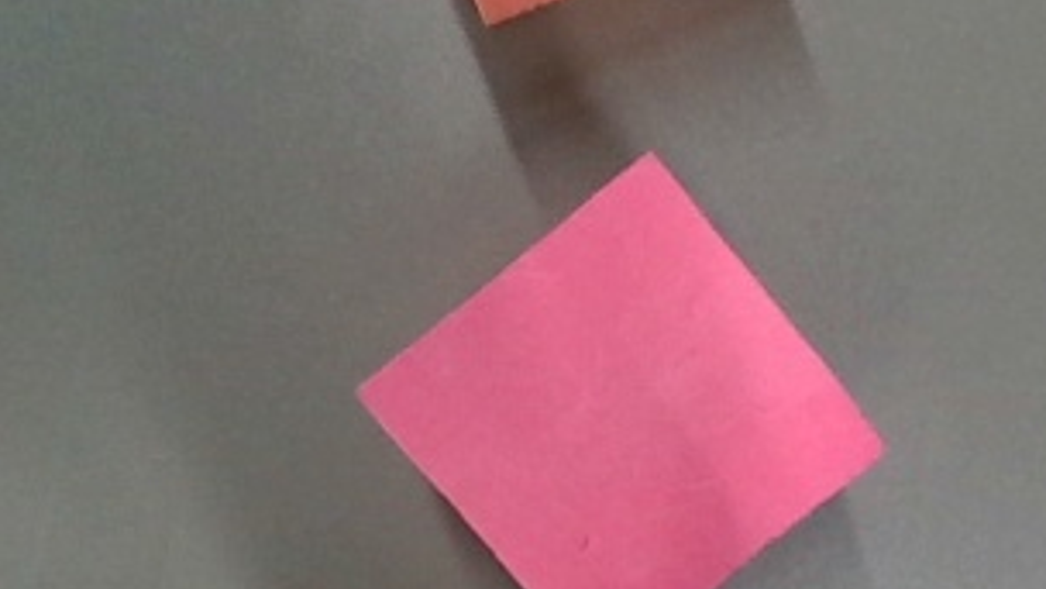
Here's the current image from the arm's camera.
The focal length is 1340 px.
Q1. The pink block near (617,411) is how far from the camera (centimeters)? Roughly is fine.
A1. 21 centimeters

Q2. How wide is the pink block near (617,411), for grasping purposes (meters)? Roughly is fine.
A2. 0.06 meters

